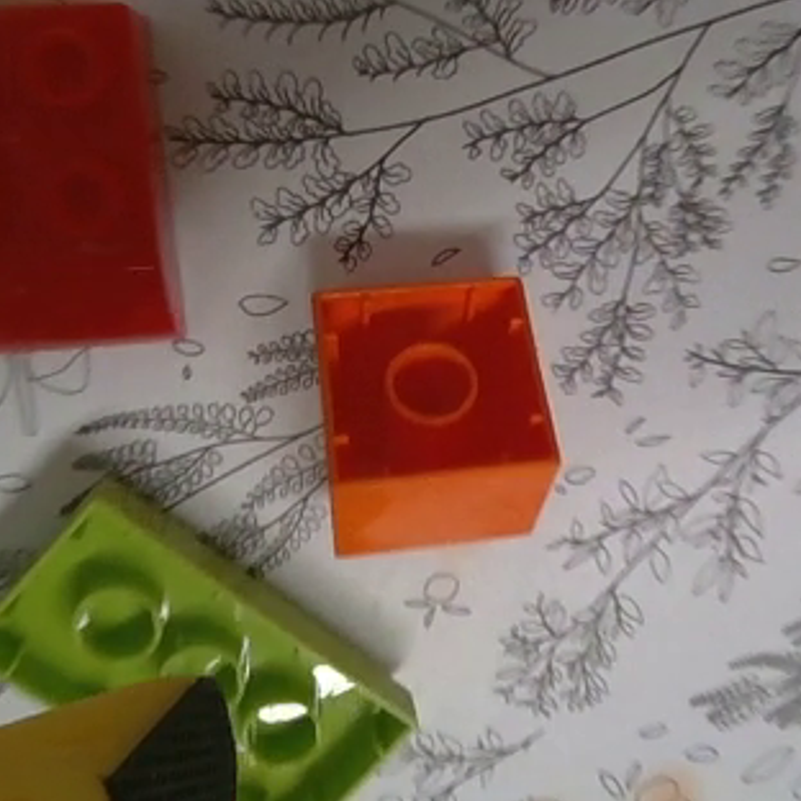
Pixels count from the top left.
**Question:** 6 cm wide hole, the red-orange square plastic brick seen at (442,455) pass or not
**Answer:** yes

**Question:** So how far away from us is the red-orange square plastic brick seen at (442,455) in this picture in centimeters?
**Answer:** Maybe 13.7 cm.

